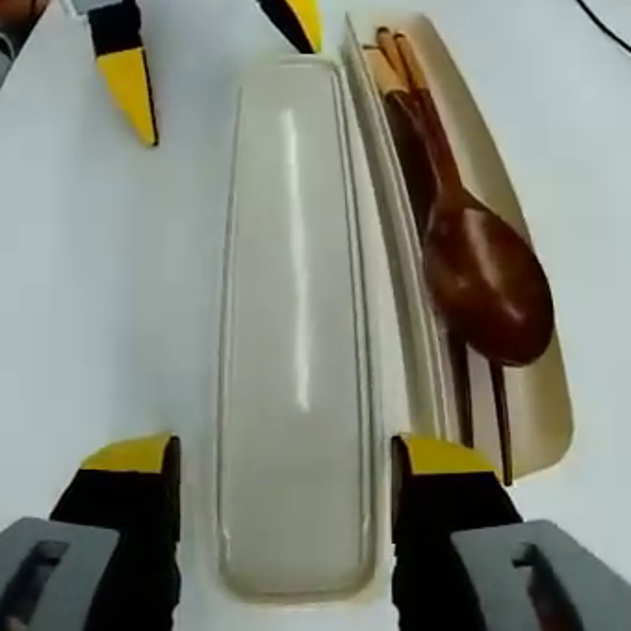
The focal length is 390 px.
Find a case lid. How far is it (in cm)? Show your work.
Position in the image: (294, 333)
Endpoints: (221, 329), (368, 329)
Size in the image = 368 - 221 = 147 px
Physical size ~ 5.3 cm
Depth = focal length * physical size / size in the image = 390 * 5.3 / 147 = 14.1 cm
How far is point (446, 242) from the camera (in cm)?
11.3
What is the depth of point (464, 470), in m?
0.078
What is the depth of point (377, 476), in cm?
11.6
